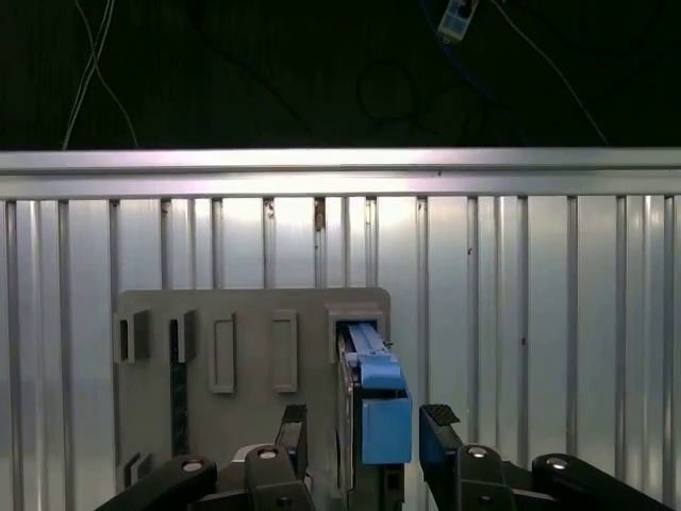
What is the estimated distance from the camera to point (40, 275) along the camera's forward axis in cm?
32.6

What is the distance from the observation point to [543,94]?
1109 millimetres

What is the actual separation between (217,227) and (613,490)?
0.292 m

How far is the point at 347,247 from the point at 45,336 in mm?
246

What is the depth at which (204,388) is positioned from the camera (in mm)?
321

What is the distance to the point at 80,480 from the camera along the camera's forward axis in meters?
0.329

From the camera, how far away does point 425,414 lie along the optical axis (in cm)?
14.6

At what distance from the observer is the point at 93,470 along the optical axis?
0.329m

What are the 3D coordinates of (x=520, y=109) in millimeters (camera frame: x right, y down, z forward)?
(482, -398, 1105)

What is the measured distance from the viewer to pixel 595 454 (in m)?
0.332

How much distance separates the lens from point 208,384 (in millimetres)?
321

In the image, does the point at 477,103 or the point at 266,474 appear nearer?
the point at 266,474

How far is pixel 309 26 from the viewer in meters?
1.088

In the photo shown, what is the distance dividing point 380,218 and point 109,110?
1.039m

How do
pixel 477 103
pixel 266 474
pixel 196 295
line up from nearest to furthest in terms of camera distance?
pixel 266 474, pixel 196 295, pixel 477 103

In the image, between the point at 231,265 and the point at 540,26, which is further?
the point at 540,26

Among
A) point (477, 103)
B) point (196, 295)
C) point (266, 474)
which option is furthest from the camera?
point (477, 103)

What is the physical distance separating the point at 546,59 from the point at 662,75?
12.52 inches

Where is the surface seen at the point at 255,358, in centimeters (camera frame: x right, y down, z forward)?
(-6.2, 7.4, 32.0)

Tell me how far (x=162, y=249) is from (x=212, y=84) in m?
0.894

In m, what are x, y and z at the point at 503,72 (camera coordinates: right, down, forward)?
(0.438, -0.494, 1.106)

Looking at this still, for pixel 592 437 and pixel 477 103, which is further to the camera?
pixel 477 103

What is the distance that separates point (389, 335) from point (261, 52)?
0.993 metres
